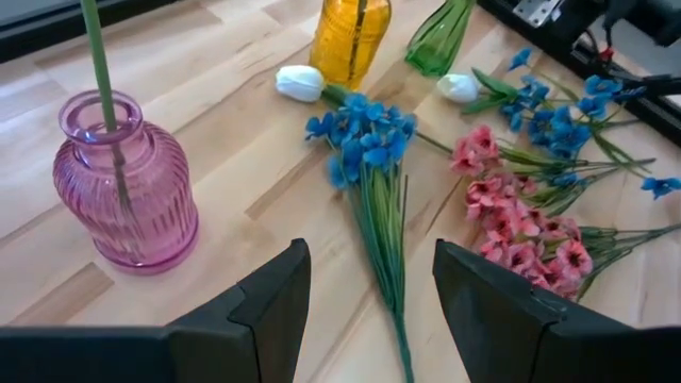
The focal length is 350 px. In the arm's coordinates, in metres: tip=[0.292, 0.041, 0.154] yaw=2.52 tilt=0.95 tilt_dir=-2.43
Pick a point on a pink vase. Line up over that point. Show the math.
Pink vase: at (127, 182)
Where the gripper would land: (285, 340)
Gap right in the picture ≈ -0.097 m
Gap up in the picture ≈ 0.048 m
Picture right, in the arm's axes = (cos(yaw), sin(yaw)) = (cos(2.52), sin(2.52)) = (-0.813, 0.582)
Picture up, in the arm's axes = (-sin(yaw), cos(yaw)) = (-0.582, -0.813)
Move = gap right * picture right + gap up * picture up = -0.097 * (-0.813, 0.582) + 0.048 * (-0.582, -0.813) = (0.051, -0.095) m
Target = tip + move = (0.292, 0.041) + (0.051, -0.095) = (0.343, -0.054) m
Distance to move = sqrt(0.051^2 + (-0.095)^2) = 0.108 m
Lined up to begin with (within 0.02 m)? 0.108 >= 0.02, so no
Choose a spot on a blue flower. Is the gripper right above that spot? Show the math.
Blue flower: at (362, 134)
Where the gripper would land: (285, 340)
Gap right in the picture ≈ 0.047 m
Gap up in the picture ≈ 0.173 m
Picture right, in the arm's axes = (cos(yaw), sin(yaw)) = (cos(2.52), sin(2.52)) = (-0.813, 0.582)
Picture up, in the arm's axes = (-sin(yaw), cos(yaw)) = (-0.582, -0.813)
Move = gap right * picture right + gap up * picture up = 0.047 * (-0.813, 0.582) + 0.173 * (-0.582, -0.813) = (-0.139, -0.113) m
Target = tip + move = (0.292, 0.041) + (-0.139, -0.113) = (0.153, -0.072) m
Distance to move = sqrt((-0.139)^2 + (-0.113)^2) = 0.179 m
Lined up (within 0.02 m)? 0.179 >= 0.02, so no
